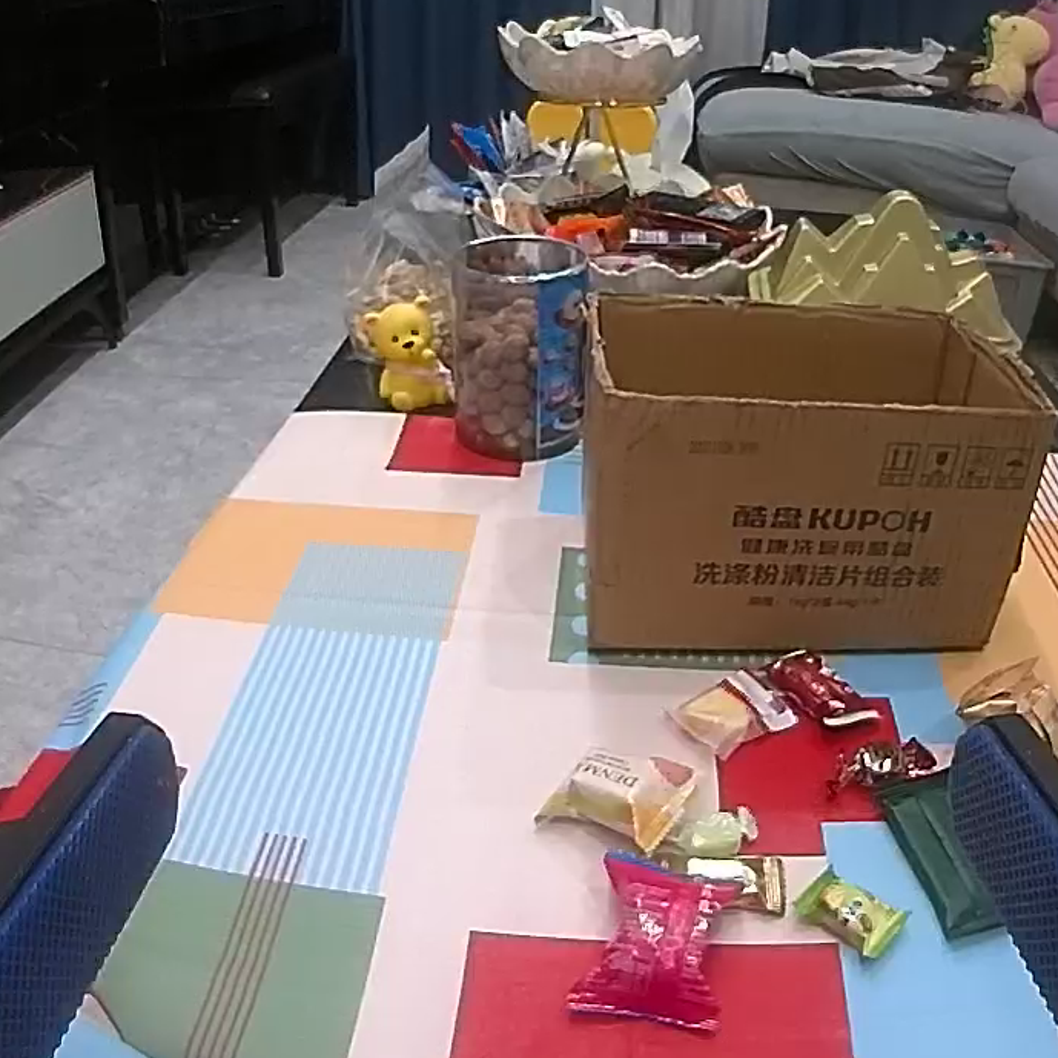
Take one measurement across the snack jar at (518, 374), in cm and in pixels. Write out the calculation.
Physical span ≈ 16.5 cm
Edge pixels: (517, 459), (522, 235)
Span in pixels = √((522 − 517)² + (459 − 235)²) = 224 px
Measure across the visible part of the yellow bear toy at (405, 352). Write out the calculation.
Physical span ≈ 8.8 cm
Edge pixels: (392, 303), (420, 409)
Span in pixels = √((420 − 392)² + (409 − 303)²) = 110 px
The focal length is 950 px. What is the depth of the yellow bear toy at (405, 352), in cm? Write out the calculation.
Distance from the camera = focal length × physical span / span in pixels = 950 × 8.8 / 110 = 76.0 cm
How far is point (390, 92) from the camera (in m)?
2.756
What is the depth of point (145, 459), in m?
1.484
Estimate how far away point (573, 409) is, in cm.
68.1
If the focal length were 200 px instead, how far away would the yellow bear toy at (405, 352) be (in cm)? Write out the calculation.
Distance from the camera = focal length × physical span / span in pixels = 200 × 8.8 / 110 = 16.0 cm
